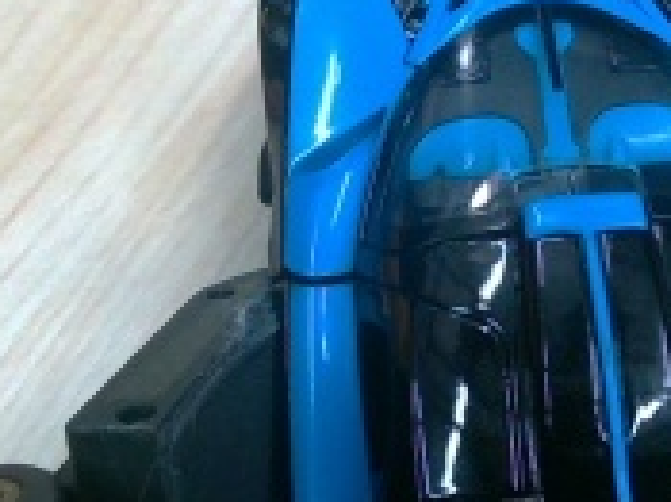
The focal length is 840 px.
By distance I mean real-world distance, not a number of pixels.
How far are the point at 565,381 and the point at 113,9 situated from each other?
103 millimetres

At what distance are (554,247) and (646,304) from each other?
0.40 inches

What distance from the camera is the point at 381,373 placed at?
0.081m

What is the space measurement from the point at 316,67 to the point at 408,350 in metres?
0.032

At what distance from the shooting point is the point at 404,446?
3.00 inches

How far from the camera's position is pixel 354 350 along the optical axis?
0.082 meters

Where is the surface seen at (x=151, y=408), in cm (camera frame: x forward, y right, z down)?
(7.0, -1.4, 1.3)

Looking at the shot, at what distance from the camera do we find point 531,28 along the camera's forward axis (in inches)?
3.36

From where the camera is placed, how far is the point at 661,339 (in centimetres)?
7.2

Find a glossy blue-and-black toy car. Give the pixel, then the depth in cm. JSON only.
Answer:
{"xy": [569, 312], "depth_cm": 7.3}

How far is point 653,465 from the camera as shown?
2.70 inches

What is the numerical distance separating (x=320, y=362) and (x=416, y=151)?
0.075 feet

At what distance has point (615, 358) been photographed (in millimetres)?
72

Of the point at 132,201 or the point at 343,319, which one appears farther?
the point at 132,201

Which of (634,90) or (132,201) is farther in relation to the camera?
(132,201)

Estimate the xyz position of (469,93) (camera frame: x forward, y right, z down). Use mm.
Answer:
(85, 14, -16)

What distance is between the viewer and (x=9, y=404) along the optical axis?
12.4 cm
